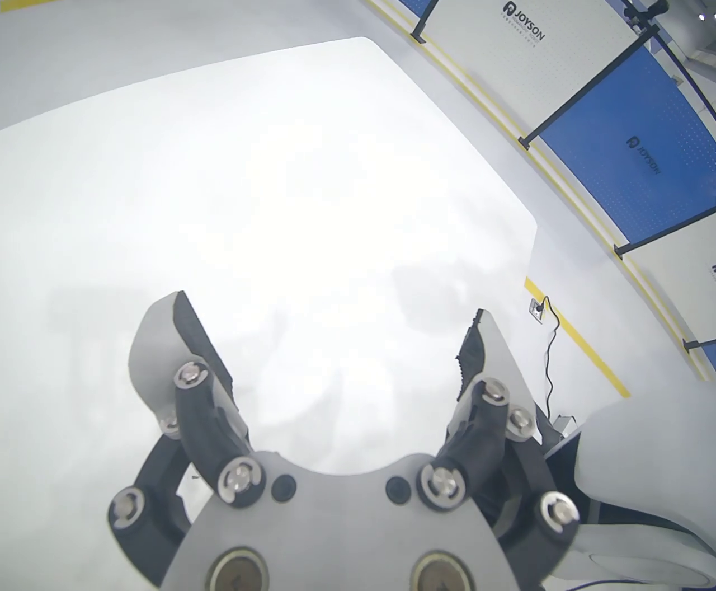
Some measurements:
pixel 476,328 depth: 10.4cm.
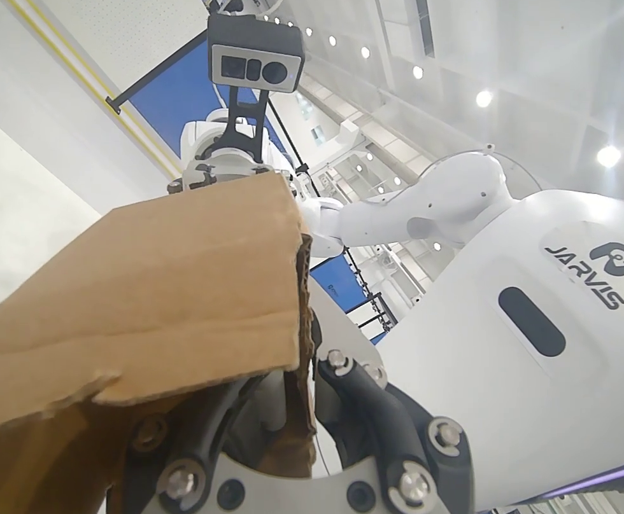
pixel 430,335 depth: 34.0cm.
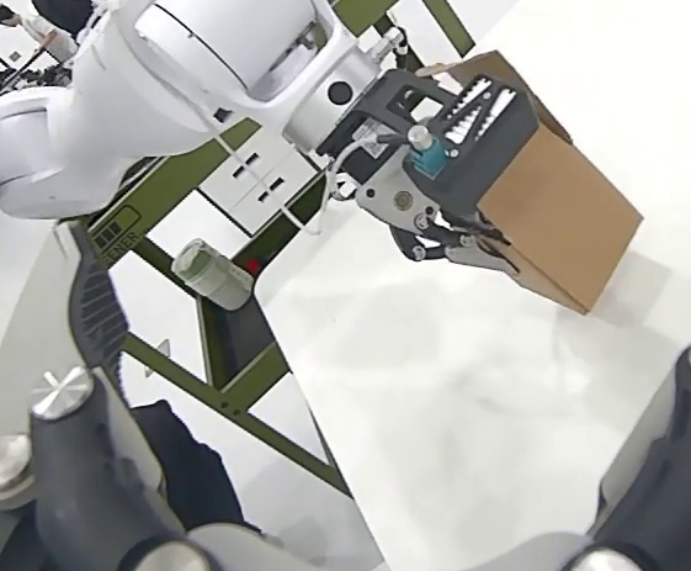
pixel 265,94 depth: 34.7cm.
